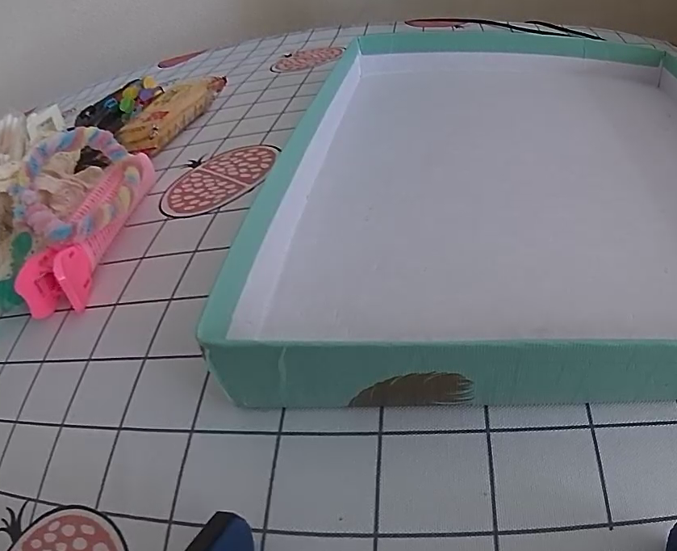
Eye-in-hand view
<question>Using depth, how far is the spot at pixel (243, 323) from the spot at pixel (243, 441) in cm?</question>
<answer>3.7 cm</answer>
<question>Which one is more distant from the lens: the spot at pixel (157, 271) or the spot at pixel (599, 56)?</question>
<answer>The spot at pixel (599, 56)</answer>
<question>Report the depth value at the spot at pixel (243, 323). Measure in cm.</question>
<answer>15.5 cm</answer>
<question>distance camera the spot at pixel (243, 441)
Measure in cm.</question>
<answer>13.7 cm</answer>
